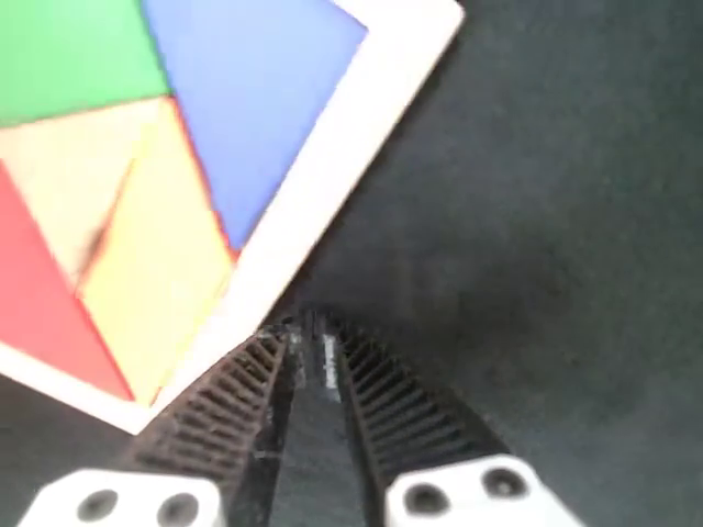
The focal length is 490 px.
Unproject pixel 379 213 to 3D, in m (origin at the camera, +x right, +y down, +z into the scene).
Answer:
(0.003, -0.011, 0.103)

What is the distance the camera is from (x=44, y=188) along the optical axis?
10.2cm

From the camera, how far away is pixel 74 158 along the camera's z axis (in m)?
0.10

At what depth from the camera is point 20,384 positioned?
0.13 m

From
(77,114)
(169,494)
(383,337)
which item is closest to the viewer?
(169,494)

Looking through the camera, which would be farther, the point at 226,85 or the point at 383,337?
the point at 383,337

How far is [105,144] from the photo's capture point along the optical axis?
98 millimetres

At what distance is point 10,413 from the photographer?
0.442 feet

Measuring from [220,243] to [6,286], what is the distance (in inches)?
2.08

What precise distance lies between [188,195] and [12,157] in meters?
0.04

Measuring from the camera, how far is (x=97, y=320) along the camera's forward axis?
4.65 inches

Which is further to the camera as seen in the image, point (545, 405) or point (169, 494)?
point (545, 405)

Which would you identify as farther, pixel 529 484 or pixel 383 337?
pixel 383 337

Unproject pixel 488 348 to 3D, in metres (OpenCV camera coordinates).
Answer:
(0.030, 0.020, 0.119)

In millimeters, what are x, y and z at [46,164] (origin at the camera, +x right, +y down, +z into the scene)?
(-64, -20, 100)

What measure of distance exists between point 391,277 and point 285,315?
0.03m

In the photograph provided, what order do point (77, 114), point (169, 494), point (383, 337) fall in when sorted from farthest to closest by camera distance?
1. point (383, 337)
2. point (77, 114)
3. point (169, 494)

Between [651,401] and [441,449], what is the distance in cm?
7.0

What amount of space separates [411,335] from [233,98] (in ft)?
0.21

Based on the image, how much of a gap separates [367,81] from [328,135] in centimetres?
1.2

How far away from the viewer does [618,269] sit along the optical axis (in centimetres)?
10.8

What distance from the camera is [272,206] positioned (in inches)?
4.06

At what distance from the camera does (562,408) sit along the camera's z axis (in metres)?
0.13
